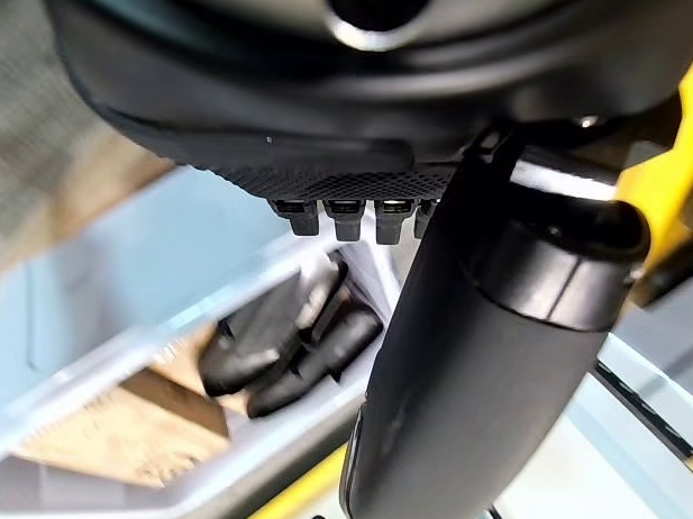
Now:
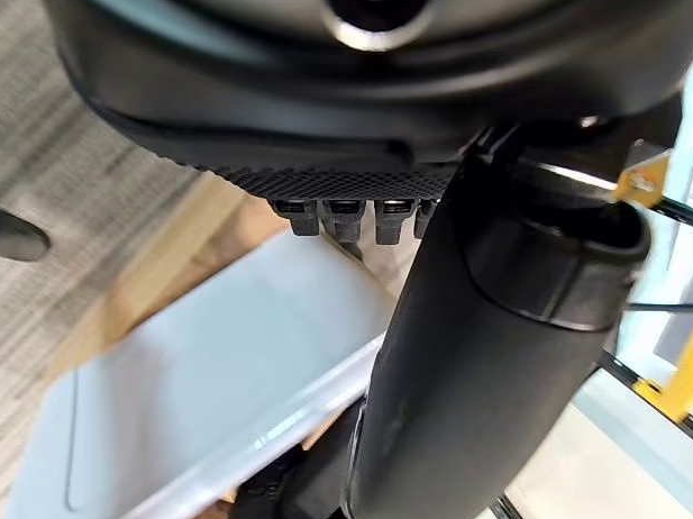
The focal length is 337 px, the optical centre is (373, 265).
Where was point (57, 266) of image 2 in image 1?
[0, 160]
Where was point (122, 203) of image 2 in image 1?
[68, 103]
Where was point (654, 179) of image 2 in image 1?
hidden
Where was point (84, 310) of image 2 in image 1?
[27, 208]
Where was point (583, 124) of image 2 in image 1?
on the gripper
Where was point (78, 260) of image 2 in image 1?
[20, 156]
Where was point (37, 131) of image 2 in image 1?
out of view
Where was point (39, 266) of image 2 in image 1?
out of view
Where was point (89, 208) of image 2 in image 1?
[33, 104]
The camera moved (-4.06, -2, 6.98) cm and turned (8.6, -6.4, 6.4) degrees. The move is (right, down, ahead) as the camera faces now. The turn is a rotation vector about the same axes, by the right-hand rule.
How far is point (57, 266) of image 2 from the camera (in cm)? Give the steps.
In image 1: (0, 160)
Lens distortion: too large to triangulate
Estimated depth ≈ 53.2 cm
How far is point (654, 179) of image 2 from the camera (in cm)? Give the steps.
In image 1: hidden, so can't triangulate
Estimated depth ≈ 80.7 cm
